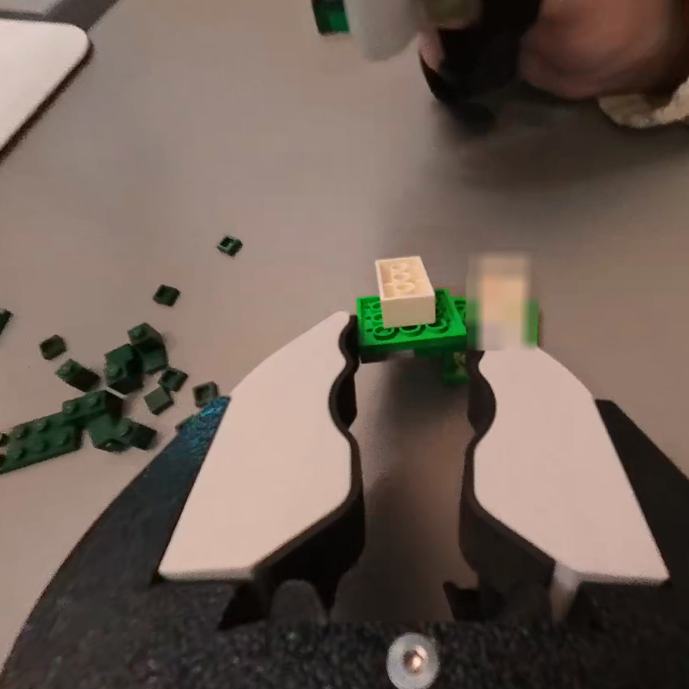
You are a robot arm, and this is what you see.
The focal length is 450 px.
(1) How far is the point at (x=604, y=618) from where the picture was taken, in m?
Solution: 0.053m
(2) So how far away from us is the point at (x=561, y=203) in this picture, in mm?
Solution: 183mm
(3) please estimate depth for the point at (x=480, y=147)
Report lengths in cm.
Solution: 20.7cm
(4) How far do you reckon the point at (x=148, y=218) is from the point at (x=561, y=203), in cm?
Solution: 19.1cm
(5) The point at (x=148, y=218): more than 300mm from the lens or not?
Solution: No
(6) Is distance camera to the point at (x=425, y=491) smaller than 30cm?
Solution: Yes
